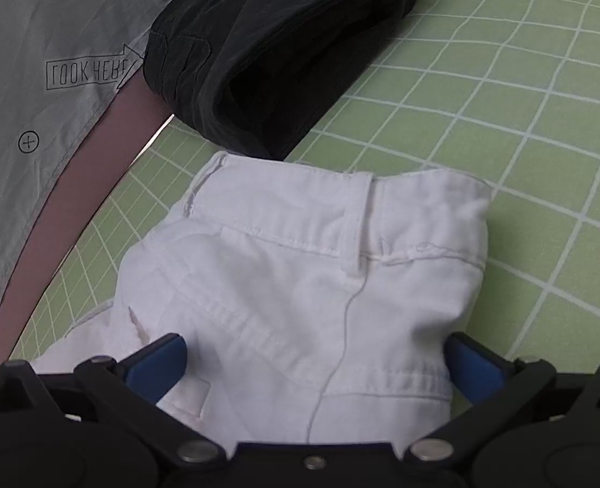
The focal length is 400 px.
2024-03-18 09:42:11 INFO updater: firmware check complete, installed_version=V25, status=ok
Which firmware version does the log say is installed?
V25
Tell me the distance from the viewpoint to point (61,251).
0.461 meters
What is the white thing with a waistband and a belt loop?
A pair of pants or shorts
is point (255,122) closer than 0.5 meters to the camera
yes
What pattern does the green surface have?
It has a grid of pale lines.
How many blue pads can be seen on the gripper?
There are two blue pads.
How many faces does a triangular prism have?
A triangular prism has five faces.
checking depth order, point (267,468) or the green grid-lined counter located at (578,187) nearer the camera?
point (267,468)
